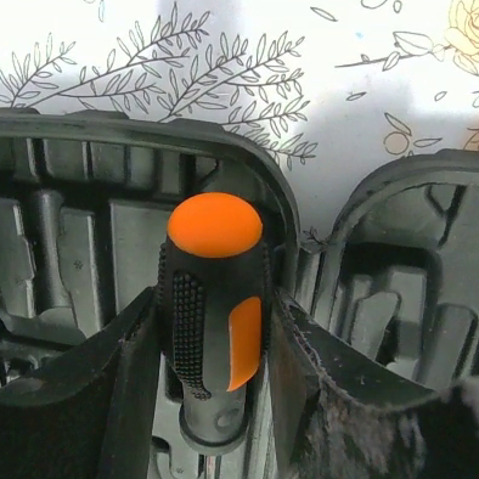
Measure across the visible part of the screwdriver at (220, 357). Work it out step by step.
Real size ≈ 2.7 cm
Endpoints: (166, 356), (261, 358)
Apparent size = √((261 - 166)² + (358 - 356)²) = 95 px
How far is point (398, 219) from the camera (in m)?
0.150
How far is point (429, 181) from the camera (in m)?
0.125
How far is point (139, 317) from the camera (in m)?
0.111
